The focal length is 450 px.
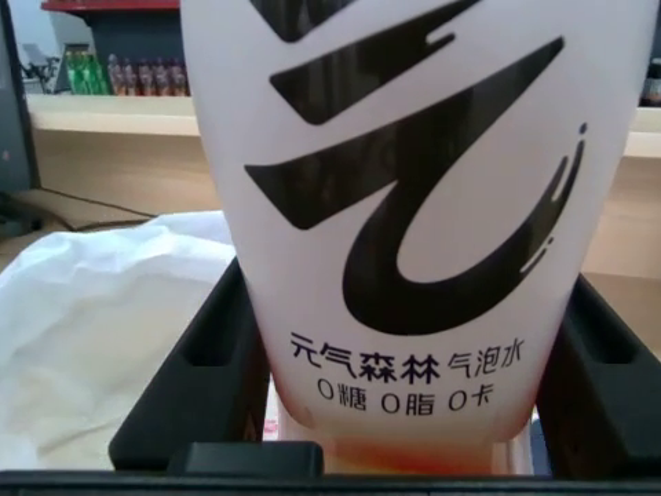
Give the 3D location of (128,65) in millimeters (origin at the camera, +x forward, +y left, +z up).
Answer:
(2026, 881, 800)

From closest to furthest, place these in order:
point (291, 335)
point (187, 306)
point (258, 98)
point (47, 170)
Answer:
point (258, 98), point (291, 335), point (187, 306), point (47, 170)

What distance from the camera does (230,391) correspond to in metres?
0.075

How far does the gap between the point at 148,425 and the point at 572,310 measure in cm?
8.1

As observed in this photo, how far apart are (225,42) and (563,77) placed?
1.55 inches

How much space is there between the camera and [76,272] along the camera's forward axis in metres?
0.312

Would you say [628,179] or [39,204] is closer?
[628,179]

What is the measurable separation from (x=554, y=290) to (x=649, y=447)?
0.082 ft

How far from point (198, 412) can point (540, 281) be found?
56 millimetres

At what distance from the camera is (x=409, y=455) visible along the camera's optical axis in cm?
8.2

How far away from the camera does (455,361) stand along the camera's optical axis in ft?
0.228

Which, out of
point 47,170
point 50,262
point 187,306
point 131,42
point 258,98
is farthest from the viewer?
point 131,42

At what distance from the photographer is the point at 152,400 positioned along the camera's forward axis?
7.3cm

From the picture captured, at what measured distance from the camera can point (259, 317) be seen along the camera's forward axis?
8.2 centimetres

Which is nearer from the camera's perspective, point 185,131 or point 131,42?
point 185,131

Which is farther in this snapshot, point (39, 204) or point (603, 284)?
point (39, 204)

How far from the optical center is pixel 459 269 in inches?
2.39

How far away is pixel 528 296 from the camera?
0.216 feet

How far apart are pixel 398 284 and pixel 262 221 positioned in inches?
0.84

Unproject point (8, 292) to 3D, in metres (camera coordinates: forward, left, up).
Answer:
(0.274, 0.187, -0.026)

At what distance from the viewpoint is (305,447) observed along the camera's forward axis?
0.062 metres

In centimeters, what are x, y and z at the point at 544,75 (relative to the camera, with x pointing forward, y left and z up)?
(4.8, -2.4, 1.9)
